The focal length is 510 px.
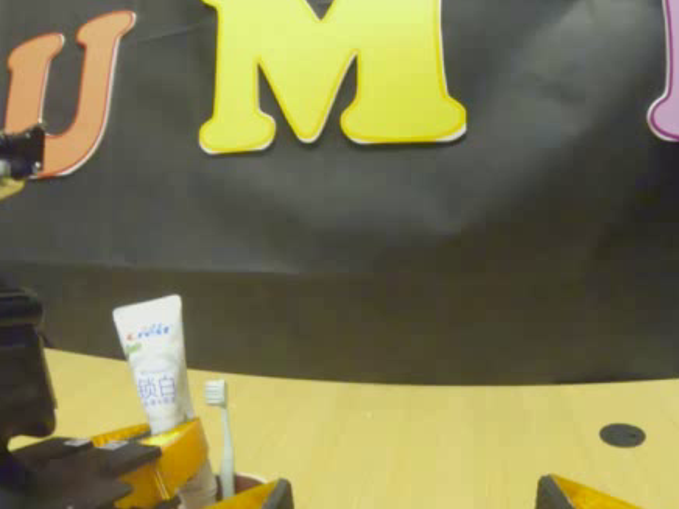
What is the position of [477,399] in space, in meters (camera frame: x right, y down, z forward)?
(0.163, 0.198, 0.570)

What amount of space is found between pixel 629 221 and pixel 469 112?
23.2 cm

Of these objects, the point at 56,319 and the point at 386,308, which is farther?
the point at 56,319

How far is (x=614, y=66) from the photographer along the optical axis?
46.9cm

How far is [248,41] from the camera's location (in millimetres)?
616

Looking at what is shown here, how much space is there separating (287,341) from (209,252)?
0.557ft

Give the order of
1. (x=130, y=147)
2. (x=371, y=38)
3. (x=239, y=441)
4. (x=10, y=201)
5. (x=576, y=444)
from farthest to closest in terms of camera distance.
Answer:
(x=10, y=201) → (x=130, y=147) → (x=371, y=38) → (x=239, y=441) → (x=576, y=444)

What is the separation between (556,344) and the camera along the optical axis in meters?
0.576

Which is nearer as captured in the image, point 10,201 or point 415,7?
point 415,7

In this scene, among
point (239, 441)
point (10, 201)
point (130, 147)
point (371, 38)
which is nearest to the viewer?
point (239, 441)

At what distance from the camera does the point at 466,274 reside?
1.900ft

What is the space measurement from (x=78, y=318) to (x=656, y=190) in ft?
2.835

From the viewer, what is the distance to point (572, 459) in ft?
1.364

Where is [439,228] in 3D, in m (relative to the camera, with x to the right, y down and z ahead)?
(0.114, -0.035, 0.571)

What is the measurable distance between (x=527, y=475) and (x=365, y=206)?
37.8cm

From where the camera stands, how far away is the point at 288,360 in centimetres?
67.4

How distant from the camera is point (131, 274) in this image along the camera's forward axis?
0.706 metres

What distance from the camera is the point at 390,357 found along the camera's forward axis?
2.088 ft

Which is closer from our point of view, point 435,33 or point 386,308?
point 435,33

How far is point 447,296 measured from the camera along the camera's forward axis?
59.3 centimetres

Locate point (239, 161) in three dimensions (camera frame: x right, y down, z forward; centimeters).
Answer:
(-13.2, -13.6, 63.5)

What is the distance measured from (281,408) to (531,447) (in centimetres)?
29.7

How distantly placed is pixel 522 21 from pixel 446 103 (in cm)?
14.9
